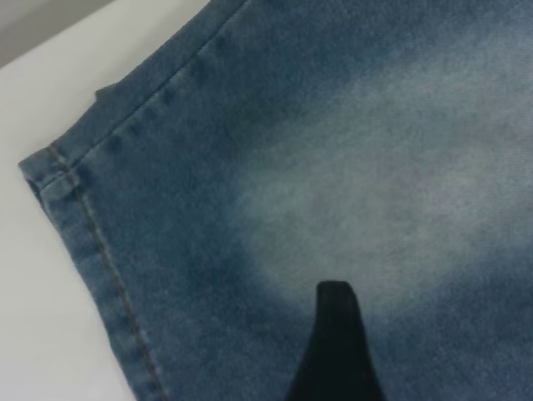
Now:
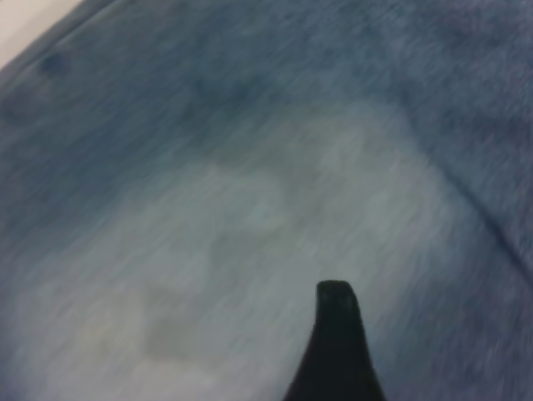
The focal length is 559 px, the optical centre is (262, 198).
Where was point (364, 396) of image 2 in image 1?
on the gripper
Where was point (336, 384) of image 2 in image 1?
on the gripper
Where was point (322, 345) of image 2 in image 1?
on the gripper
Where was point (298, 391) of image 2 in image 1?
on the gripper
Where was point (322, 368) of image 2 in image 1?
on the gripper
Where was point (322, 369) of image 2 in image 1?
on the gripper
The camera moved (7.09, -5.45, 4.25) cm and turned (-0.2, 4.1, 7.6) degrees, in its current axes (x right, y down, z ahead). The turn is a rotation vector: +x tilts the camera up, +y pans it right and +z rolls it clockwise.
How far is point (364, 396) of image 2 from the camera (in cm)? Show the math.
In image 1: it moves with the camera, so can't triangulate
Estimated depth ≈ 8.2 cm
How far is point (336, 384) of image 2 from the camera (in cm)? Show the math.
In image 1: it moves with the camera, so can't triangulate
Estimated depth ≈ 8.6 cm
